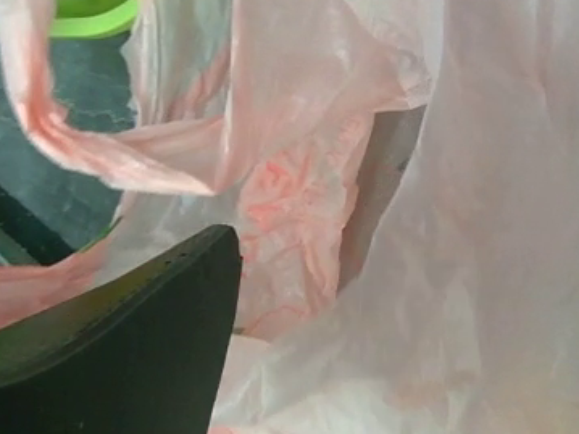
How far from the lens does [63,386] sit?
0.285 feet

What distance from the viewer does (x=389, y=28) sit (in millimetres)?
188

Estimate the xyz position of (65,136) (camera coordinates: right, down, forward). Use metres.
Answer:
(-0.060, -0.023, 0.207)

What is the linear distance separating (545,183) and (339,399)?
72 millimetres

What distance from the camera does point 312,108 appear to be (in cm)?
20.2

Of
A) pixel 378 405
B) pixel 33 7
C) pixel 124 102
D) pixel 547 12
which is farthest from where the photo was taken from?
pixel 124 102

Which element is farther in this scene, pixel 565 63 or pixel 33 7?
pixel 33 7

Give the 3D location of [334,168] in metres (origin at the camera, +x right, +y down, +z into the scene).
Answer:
(0.014, -0.014, 0.206)

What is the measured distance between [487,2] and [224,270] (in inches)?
3.20

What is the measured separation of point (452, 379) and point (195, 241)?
0.071 metres

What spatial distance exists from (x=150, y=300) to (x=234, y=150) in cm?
9.6

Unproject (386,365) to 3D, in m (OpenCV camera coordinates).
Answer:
(0.023, 0.035, 0.167)

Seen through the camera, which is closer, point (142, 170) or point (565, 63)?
point (565, 63)

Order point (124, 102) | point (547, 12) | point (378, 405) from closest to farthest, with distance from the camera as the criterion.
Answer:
point (547, 12), point (378, 405), point (124, 102)

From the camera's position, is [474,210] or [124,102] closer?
[474,210]

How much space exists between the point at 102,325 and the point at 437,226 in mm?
82

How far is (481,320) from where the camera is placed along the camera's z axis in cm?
16.1

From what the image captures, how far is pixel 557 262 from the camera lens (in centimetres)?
16.6

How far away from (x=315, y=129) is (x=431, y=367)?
0.252 feet

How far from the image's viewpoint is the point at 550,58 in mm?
151

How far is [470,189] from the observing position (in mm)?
155

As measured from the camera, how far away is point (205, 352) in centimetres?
13.4

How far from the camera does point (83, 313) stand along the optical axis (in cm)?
10.3
